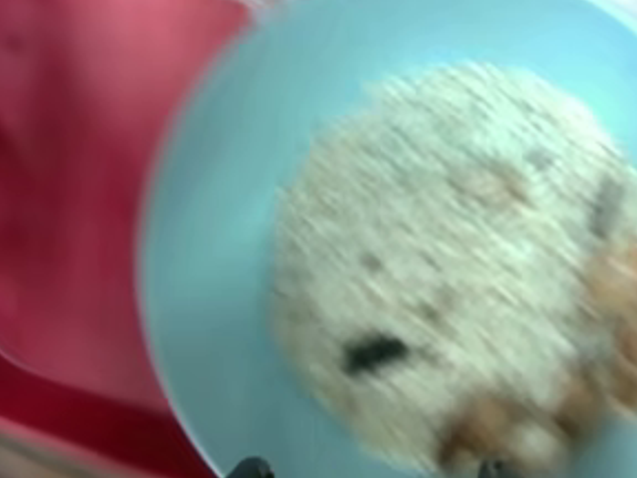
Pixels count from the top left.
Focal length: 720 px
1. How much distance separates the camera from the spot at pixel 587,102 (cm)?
15.4 centimetres
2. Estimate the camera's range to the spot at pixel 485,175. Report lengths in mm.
165 millimetres
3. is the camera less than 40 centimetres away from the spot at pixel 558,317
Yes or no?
yes
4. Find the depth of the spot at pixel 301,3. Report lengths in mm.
149 millimetres
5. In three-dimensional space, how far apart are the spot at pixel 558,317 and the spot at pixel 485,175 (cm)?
3.6 centimetres
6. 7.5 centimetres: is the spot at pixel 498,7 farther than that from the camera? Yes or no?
yes
